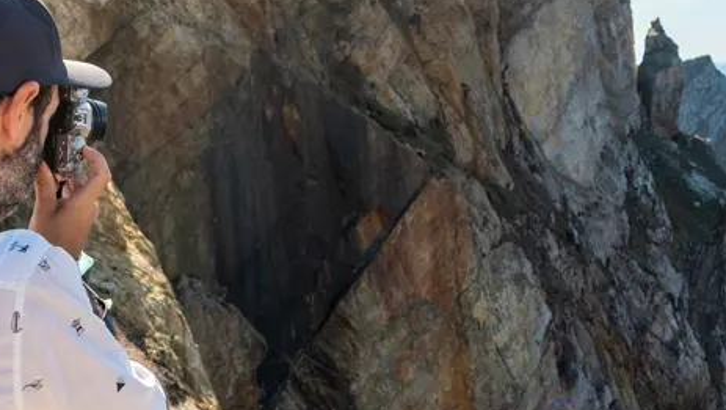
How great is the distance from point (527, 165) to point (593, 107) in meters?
7.85

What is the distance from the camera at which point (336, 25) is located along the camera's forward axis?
1164 inches

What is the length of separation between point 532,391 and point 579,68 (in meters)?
18.6

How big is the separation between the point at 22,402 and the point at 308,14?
26609 mm

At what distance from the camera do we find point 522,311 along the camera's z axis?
93.7ft

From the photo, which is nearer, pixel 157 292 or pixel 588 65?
pixel 157 292

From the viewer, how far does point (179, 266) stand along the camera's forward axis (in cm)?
2350

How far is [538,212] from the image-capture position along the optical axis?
113 feet

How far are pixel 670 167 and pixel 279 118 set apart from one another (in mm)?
33086

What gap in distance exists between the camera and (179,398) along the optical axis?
47.6 ft

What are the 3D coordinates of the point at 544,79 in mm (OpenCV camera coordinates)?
(7722, -5324, 40276)

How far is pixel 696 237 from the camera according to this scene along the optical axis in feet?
159

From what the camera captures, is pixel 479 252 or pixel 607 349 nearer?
pixel 479 252

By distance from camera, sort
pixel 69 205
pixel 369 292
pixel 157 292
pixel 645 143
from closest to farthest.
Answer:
pixel 69 205, pixel 157 292, pixel 369 292, pixel 645 143

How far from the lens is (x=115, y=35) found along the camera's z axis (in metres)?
23.9

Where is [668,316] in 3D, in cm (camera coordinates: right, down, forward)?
(1325, 482, 4125)

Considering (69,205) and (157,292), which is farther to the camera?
(157,292)

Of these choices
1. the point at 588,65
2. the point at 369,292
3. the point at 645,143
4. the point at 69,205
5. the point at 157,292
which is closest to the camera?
the point at 69,205

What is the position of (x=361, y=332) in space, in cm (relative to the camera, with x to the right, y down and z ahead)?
(-3, 339, 2558)

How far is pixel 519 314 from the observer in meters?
28.4

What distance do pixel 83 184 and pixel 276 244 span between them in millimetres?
22220

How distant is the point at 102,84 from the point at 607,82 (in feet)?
146

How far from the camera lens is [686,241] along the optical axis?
47.7 m
